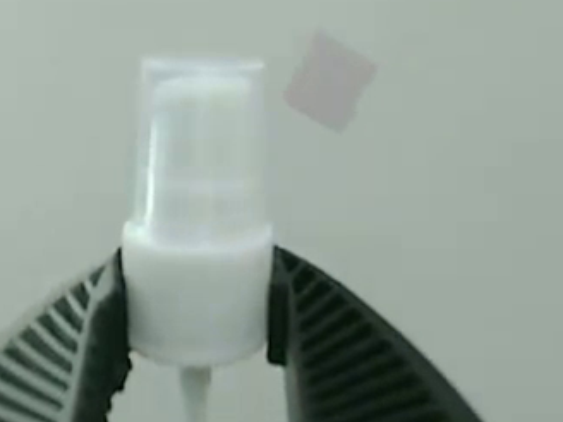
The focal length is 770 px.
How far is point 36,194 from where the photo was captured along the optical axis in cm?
49.7

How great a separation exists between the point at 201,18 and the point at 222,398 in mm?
275

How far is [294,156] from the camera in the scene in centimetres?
54.6

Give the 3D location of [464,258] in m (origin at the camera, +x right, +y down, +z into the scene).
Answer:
(0.140, 0.036, 0.611)

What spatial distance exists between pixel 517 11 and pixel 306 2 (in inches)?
6.31

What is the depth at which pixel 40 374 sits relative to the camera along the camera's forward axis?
95 millimetres

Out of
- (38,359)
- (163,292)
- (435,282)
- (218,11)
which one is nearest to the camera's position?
(38,359)

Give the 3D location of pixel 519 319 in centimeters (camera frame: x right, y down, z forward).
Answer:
(18.9, 8.6, 64.2)

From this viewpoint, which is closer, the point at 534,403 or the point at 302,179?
the point at 302,179

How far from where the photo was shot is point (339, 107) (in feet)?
1.788

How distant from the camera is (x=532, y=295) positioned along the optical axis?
0.639 meters

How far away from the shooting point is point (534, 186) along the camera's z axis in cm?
61.0

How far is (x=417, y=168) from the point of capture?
1.893 ft

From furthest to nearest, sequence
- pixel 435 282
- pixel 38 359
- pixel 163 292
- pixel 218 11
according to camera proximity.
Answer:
1. pixel 435 282
2. pixel 218 11
3. pixel 163 292
4. pixel 38 359

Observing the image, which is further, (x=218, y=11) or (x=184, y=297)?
(x=218, y=11)

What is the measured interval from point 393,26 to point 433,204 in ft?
0.456

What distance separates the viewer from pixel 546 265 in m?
0.634

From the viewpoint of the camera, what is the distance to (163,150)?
114 millimetres

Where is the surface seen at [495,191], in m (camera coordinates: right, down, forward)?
(0.162, -0.016, 0.601)

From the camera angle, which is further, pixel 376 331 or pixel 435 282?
pixel 435 282

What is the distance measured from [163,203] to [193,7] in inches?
15.72

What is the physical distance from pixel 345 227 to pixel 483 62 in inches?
6.13

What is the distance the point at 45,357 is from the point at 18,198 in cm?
42.2
